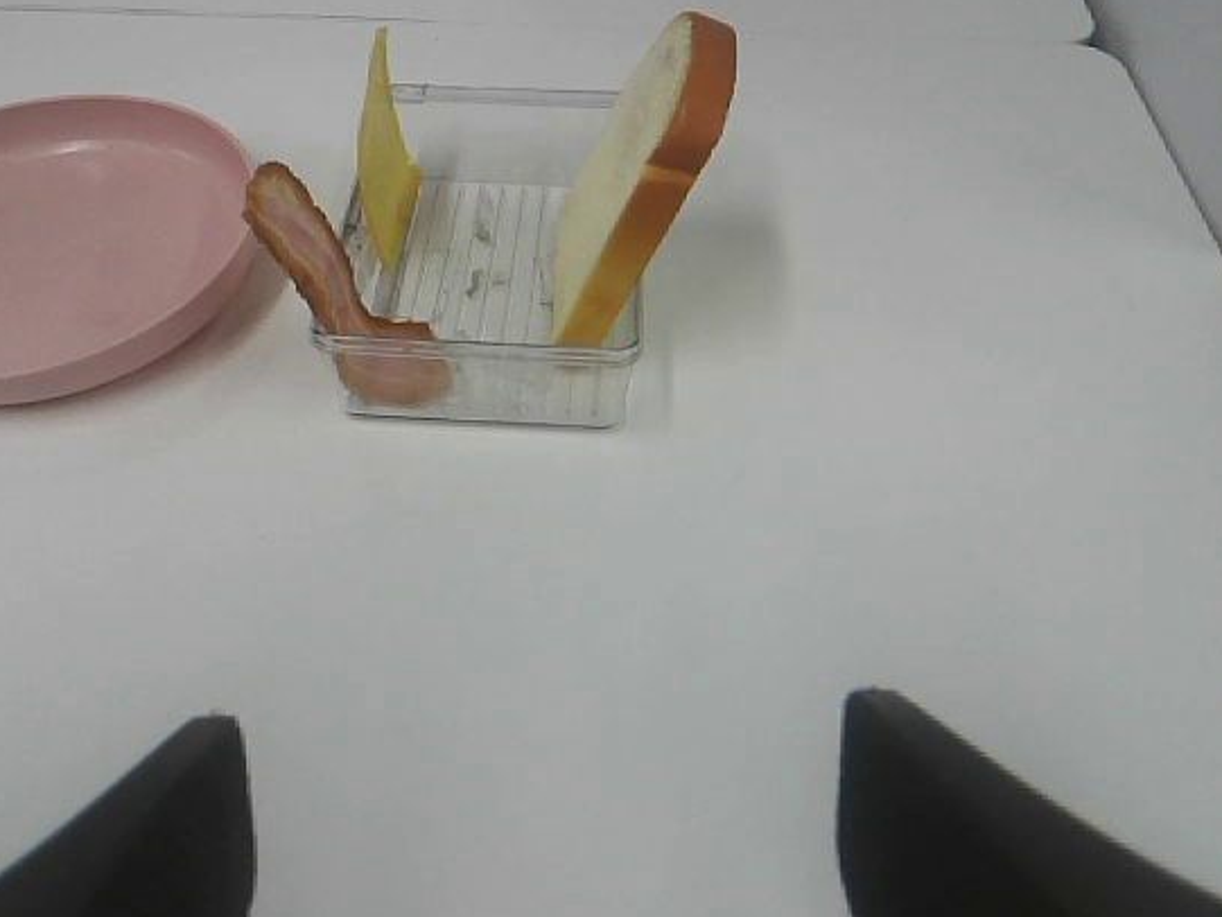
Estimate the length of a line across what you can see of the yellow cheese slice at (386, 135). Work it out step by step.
Physical size: about 9.9 cm
Endpoints: (376, 35), (398, 255)
Size in the image = sqrt((398 - 376)^2 + (255 - 35)^2) = 221 px
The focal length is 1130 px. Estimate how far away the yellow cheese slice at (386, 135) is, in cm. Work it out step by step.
Depth = focal length * physical size / size in the image = 1130 * 9.9 / 221 = 50.6 cm
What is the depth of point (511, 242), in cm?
55.9
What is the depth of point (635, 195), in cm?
43.1
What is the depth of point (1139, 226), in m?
0.563
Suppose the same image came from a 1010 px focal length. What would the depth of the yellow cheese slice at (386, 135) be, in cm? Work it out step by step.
Depth = focal length * physical size / size in the image = 1010 * 9.9 / 221 = 45.2 cm
